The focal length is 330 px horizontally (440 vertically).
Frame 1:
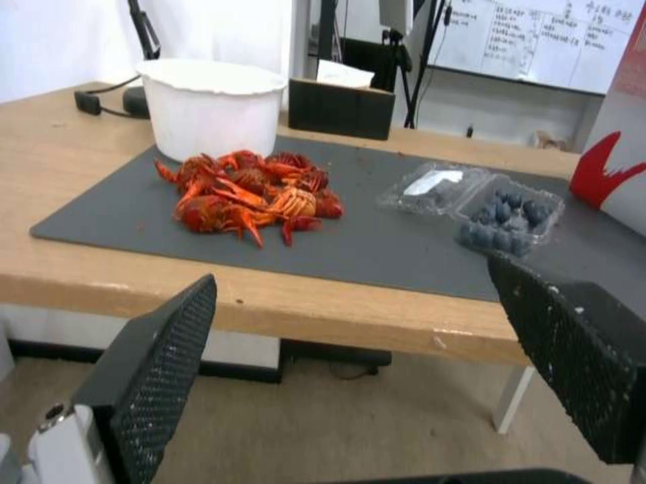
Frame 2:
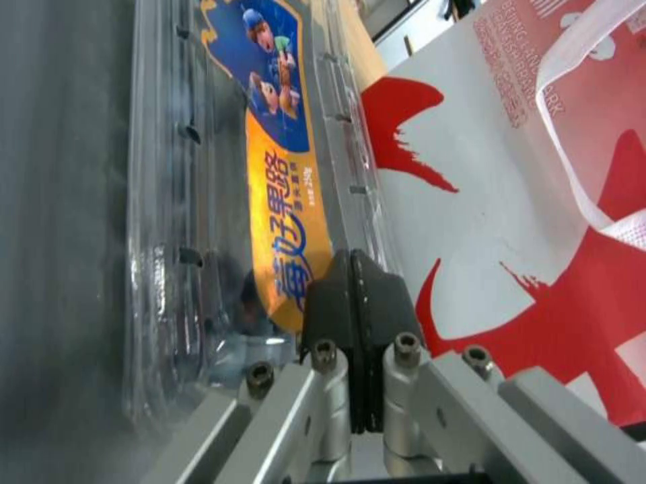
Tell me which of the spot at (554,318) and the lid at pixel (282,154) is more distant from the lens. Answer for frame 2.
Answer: The spot at (554,318).
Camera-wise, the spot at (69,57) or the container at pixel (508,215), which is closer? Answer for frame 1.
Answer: The container at pixel (508,215).
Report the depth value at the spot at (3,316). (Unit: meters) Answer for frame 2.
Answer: Roughly 0.082 m.
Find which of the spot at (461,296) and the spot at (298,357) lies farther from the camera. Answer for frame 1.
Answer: The spot at (298,357).
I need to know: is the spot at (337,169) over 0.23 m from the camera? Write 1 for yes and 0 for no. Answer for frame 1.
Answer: 1
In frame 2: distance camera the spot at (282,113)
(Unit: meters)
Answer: Roughly 0.159 m.
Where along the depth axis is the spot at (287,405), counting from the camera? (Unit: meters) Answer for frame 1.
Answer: Roughly 1.149 m.
